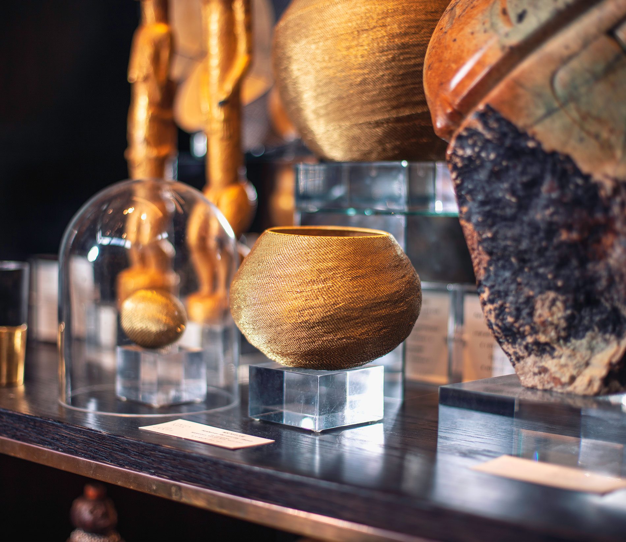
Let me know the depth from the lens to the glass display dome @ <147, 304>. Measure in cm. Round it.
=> Around 83 cm.
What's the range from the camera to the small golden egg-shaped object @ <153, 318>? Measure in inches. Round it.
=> 32 in from the camera.
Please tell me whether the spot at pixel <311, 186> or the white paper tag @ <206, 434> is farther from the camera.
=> It's the spot at pixel <311, 186>.
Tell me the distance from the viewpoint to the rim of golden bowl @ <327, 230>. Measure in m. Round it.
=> Somewhere near 0.80 m.
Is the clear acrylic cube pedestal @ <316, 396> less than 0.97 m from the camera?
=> Yes
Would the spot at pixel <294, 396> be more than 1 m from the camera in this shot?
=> No
